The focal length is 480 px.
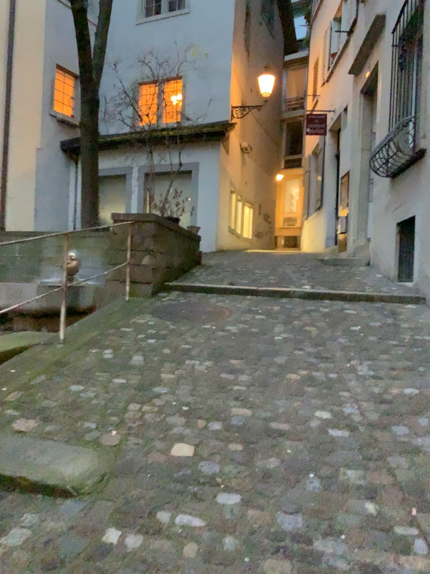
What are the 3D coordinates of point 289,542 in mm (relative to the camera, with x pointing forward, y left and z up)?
(1653, -259, -905)

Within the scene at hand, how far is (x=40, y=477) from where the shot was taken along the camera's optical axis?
75.9 inches

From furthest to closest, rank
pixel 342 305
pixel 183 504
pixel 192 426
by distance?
1. pixel 342 305
2. pixel 192 426
3. pixel 183 504

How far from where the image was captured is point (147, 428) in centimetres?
233

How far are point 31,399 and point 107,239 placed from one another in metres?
2.61

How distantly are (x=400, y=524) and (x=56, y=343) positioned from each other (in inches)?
99.4

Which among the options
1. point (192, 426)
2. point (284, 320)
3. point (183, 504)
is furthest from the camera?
point (284, 320)

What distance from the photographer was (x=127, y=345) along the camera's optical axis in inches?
136

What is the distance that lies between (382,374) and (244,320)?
1.39 metres

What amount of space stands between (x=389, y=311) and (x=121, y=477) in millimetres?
3273

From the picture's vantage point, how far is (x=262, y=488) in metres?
1.92

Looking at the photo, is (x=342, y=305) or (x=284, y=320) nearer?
(x=284, y=320)

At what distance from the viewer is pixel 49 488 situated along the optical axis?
1.89 m

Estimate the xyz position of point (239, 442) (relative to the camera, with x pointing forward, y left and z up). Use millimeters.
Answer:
(2248, -120, -757)

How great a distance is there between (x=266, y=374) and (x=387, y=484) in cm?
115

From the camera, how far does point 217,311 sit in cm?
440

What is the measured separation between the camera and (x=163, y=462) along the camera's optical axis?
2074 mm

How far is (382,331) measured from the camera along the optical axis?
13.0 feet

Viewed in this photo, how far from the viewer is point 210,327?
155 inches

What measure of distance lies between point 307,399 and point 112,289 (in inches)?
109

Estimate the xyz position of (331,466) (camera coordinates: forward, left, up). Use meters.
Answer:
(2.10, -0.52, -0.82)

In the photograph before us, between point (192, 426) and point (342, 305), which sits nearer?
point (192, 426)
